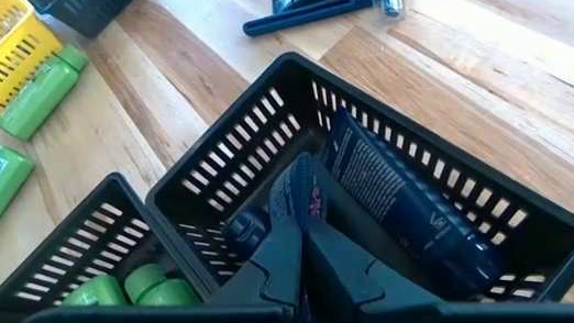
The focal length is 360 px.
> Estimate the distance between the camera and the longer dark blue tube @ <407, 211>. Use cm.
15.9 centimetres.
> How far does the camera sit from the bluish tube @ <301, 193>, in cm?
10.1 centimetres.
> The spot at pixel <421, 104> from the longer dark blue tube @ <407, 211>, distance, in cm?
8.3 centimetres.
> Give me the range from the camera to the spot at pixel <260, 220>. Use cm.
18.3 centimetres.
